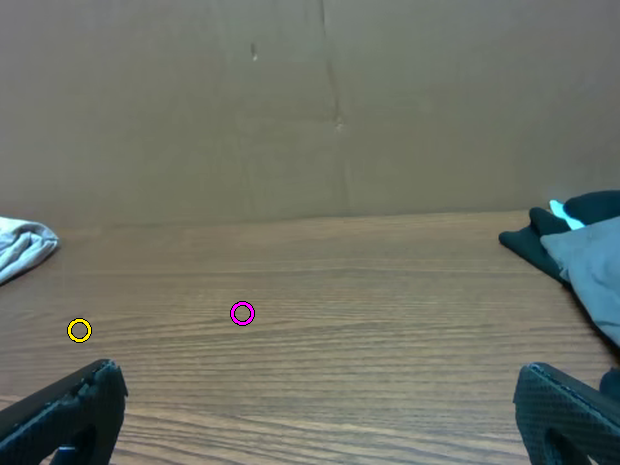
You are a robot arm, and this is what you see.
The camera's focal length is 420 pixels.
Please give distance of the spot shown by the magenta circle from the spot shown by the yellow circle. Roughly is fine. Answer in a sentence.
My estimate is 185 millimetres.

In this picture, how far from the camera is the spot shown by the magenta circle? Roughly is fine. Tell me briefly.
454 millimetres.

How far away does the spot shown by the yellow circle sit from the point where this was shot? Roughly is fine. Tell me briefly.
Estimated at 468 millimetres.

